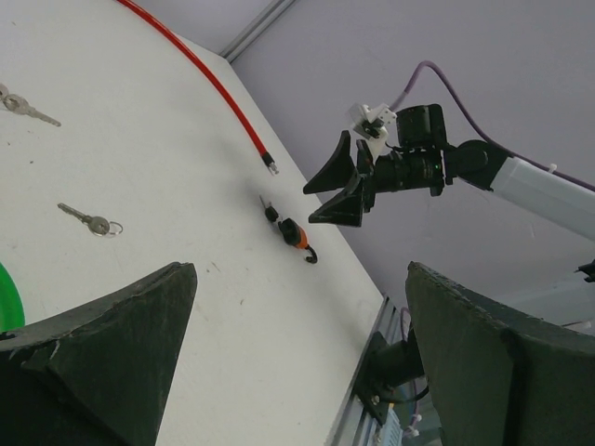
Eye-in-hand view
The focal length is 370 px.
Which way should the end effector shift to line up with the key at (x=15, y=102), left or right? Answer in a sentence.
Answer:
To grasp the key at (x=15, y=102), the jaws have to slide left.
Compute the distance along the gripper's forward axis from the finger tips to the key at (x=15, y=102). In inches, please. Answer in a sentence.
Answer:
The axial distance from the jaws to the key at (x=15, y=102) is 7.9 in.
